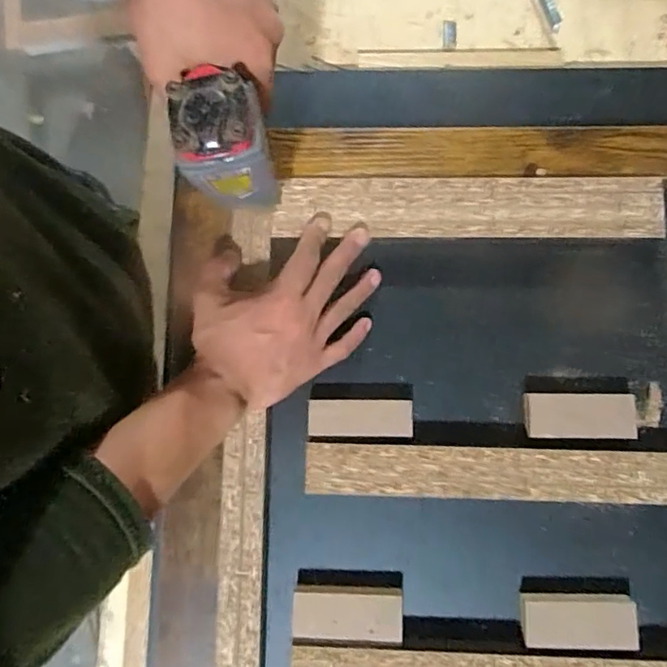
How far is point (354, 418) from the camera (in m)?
0.408
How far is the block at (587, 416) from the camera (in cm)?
41.0
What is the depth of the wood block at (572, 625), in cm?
38.8
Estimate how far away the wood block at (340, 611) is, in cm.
39.2
